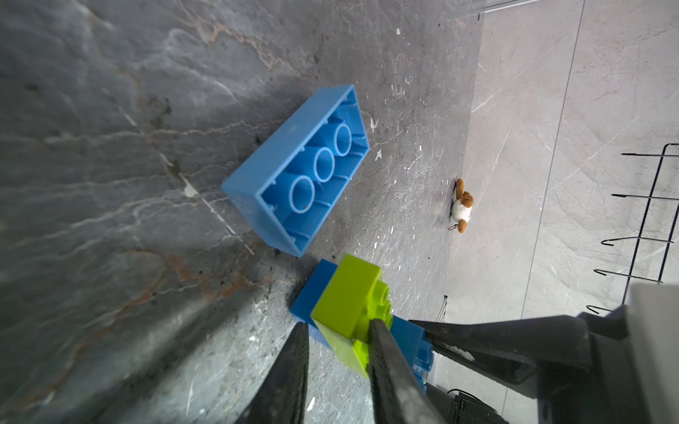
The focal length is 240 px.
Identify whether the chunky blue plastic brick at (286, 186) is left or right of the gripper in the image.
left
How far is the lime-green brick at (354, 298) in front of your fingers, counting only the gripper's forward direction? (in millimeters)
8
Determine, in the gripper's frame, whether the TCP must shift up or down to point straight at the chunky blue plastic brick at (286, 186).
up
